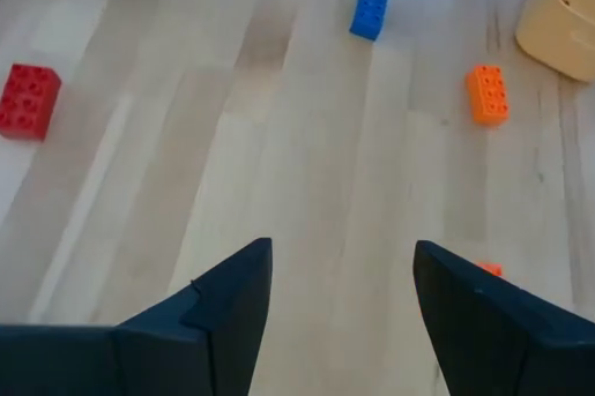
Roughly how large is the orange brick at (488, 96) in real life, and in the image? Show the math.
Real size ≈ 6.8 cm
Edge pixels: (482, 66), (494, 125)
Size in pixels = √((494 - 482)² + (125 - 66)²) = 60 px
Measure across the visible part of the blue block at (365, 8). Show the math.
Real size ≈ 3.1 cm
Edge pixels: (356, 6), (383, 13)
Size in pixels = √((383 - 356)² + (13 - 6)²) = 28 px
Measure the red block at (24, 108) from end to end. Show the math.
Real size ≈ 6.6 cm
Edge pixels: (16, 138), (37, 67)
Size in pixels = √((37 - 16)² + (138 - 67)²) = 74 px
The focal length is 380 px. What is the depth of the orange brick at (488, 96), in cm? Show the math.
Distance from the camera = focal length · real size / size in pixels = 380 · 6.8 / 60 = 43.1 cm
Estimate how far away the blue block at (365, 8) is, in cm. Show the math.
Distance from the camera = focal length · real size / size in pixels = 380 · 3.1 / 28 = 42.1 cm
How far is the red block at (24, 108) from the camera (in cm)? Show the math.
Distance from the camera = focal length · real size / size in pixels = 380 · 6.6 / 74 = 33.9 cm
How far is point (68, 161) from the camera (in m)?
0.324
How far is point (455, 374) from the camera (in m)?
0.082
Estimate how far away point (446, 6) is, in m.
0.471
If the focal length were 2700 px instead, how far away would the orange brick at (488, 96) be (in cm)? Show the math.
Distance from the camera = focal length · real size / size in pixels = 2700 · 6.8 / 60 = 306.0 cm
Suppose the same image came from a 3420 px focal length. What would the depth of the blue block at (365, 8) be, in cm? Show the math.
Distance from the camera = focal length · real size / size in pixels = 3420 · 3.1 / 28 = 378.6 cm
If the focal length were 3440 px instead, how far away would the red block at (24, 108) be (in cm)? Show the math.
Distance from the camera = focal length · real size / size in pixels = 3440 · 6.6 / 74 = 306.8 cm
